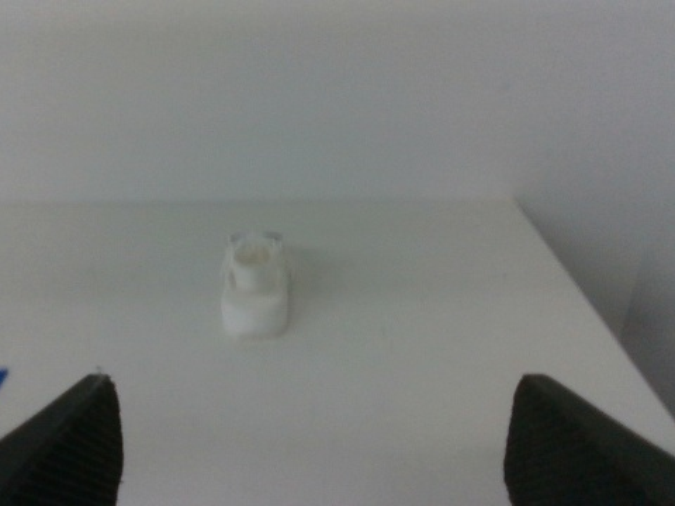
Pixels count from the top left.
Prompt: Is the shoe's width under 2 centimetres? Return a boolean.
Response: false

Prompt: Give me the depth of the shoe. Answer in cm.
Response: 43.7 centimetres

